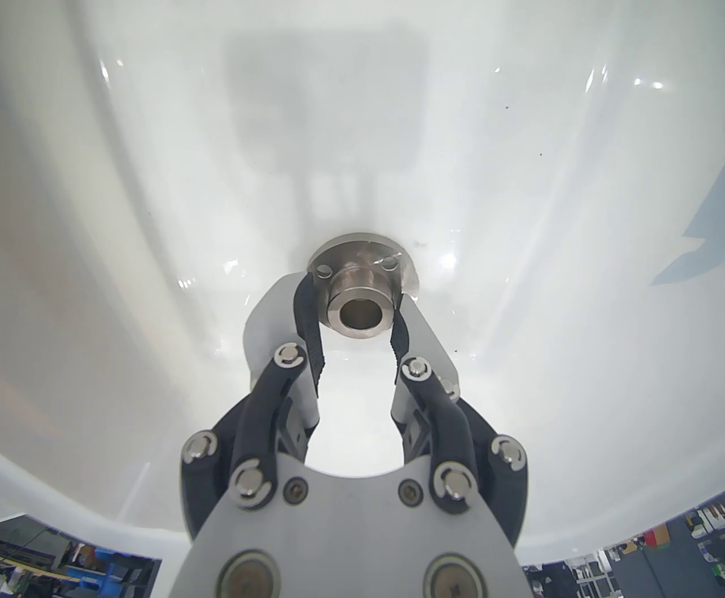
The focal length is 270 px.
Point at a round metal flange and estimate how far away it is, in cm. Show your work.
Position in the image: (361, 273)
Edge pixels: (353, 233), (376, 334)
Span in the image = √((376 - 353)² + (334 - 233)²) = 104 px
Actual span ≈ 4.9 cm
Depth = focal length · actual span / span in the image = 270 · 4.9 / 104 = 12.7 cm
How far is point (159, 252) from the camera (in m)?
0.125
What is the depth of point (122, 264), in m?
0.127
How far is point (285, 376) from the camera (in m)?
0.084
